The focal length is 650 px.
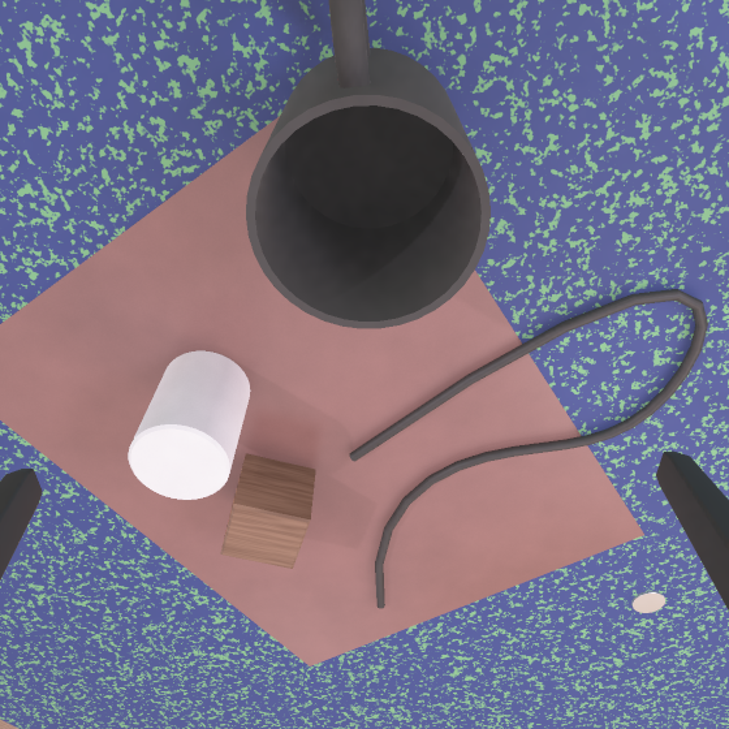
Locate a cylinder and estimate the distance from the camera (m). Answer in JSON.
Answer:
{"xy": [192, 427], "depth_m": 0.294}

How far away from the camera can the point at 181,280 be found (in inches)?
12.71

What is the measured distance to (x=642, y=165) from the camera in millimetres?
290

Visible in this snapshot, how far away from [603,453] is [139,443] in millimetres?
260

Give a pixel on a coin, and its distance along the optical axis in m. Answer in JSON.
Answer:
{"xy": [648, 602], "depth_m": 0.458}

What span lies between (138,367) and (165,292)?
0.168 ft

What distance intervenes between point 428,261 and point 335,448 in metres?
0.164

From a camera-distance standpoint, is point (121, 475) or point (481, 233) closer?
point (481, 233)

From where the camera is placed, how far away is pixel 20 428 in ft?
1.237

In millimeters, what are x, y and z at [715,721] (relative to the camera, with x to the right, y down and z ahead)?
(297, 303, 550)

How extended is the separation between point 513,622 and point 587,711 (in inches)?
5.63

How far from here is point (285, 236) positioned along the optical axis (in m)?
0.248

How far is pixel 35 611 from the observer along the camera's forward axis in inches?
18.67

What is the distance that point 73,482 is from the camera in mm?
402

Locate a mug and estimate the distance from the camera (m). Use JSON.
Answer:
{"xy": [367, 188], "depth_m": 0.292}

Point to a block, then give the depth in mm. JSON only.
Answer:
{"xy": [270, 512], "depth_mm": 354}

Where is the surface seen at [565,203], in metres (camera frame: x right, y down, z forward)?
(0.093, -0.074, 0.300)

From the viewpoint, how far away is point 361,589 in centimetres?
45.5

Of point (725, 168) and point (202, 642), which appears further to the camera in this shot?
point (202, 642)

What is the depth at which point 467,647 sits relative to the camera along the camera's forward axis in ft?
1.621
